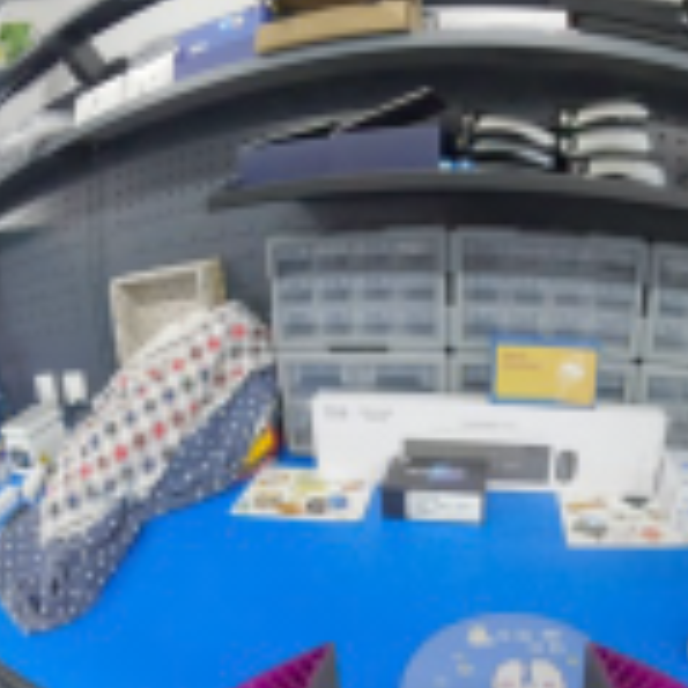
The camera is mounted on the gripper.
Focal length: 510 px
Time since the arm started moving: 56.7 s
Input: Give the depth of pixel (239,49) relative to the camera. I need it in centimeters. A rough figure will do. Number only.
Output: 71
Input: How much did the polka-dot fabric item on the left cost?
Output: I can't tell what the polka-dot fabric item cost from a photo.
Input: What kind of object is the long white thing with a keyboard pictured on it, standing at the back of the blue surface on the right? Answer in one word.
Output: Box
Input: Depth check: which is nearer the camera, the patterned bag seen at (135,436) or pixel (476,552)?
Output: pixel (476,552)
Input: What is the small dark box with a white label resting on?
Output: The small dark box is resting on the blue surface.
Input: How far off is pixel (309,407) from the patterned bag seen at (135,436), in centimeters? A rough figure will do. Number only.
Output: 29
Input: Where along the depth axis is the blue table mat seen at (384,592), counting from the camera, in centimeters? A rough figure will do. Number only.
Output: 53
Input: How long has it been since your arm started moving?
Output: It has been 56.7 seconds since my arm started moving.
